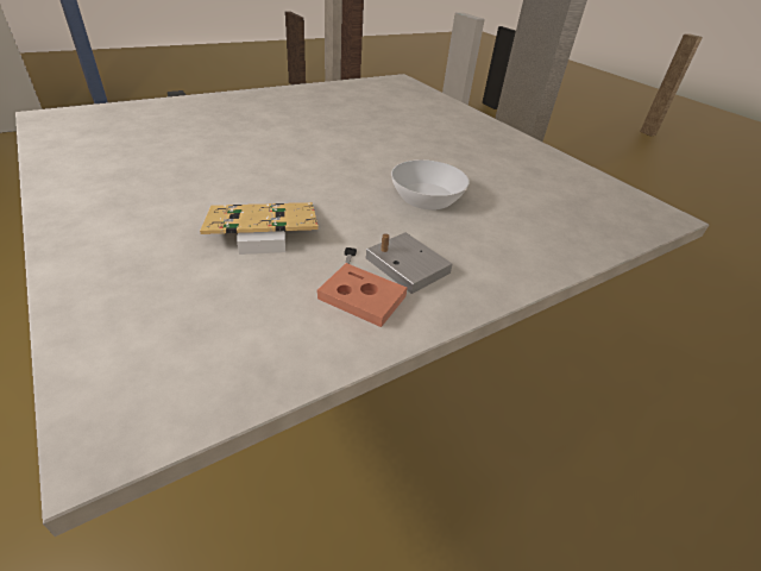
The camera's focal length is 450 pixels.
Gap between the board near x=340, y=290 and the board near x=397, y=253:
1.0 cm
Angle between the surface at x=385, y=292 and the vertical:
90 deg
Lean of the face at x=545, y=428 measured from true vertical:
90 deg
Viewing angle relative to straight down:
50 deg
